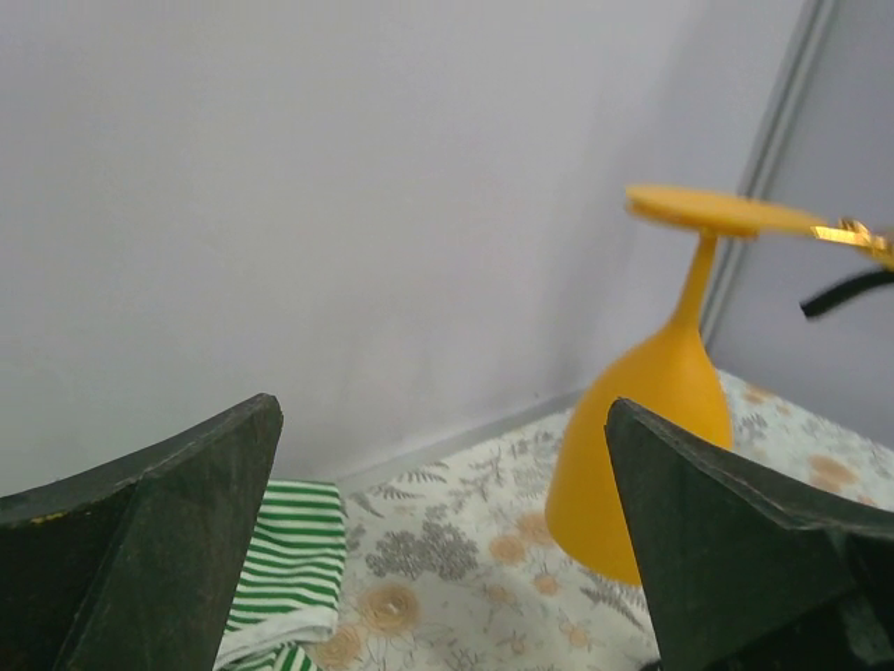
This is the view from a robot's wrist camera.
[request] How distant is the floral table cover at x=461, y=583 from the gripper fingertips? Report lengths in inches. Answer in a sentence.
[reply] The Euclidean distance from the gripper fingertips to the floral table cover at x=461, y=583 is 11.1 inches.
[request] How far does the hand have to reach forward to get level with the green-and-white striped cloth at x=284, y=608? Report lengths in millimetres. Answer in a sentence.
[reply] Along the tool axis, the green-and-white striped cloth at x=284, y=608 sits beyond the tool tip by 6 millimetres.
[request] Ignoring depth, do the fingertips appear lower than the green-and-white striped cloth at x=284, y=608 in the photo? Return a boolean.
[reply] False.
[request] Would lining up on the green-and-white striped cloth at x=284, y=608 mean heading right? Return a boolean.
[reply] false
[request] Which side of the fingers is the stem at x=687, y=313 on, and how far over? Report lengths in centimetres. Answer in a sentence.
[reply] To be in line with the stem at x=687, y=313, the fingertips should slide 10.6 centimetres to the right.
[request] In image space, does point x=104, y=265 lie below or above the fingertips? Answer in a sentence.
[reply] In the 2D image, point x=104, y=265 is above the fingertips.
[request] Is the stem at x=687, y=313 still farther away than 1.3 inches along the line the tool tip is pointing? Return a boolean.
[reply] true
